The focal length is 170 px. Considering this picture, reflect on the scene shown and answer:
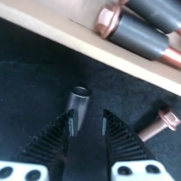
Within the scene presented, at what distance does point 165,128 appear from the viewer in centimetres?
16.1

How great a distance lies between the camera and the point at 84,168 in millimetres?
187

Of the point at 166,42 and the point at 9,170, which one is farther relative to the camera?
the point at 166,42

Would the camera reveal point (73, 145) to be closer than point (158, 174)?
No

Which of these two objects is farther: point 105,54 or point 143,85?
point 143,85

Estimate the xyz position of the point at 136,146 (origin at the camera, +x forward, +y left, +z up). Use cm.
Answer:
(9.2, -2.5, -3.0)

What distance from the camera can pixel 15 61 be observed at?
0.447 ft

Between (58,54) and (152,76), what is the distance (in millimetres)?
77

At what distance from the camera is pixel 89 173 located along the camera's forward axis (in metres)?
0.191

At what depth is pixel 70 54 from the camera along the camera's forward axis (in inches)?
5.22

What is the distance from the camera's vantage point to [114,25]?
0.318ft

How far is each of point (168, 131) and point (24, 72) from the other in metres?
0.141

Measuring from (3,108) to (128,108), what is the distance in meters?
0.113

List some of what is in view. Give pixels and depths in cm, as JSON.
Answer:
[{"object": "bare bolt", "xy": [158, 126], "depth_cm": 14.7}, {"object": "cloth", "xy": [4, 94], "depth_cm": 14.8}, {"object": "loose sleeve", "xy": [79, 99], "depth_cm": 13.3}]

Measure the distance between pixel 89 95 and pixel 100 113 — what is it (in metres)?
0.027

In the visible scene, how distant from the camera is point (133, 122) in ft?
0.521

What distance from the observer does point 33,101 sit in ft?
0.496

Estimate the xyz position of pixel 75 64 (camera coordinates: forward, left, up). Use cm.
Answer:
(13.6, 1.2, 2.1)
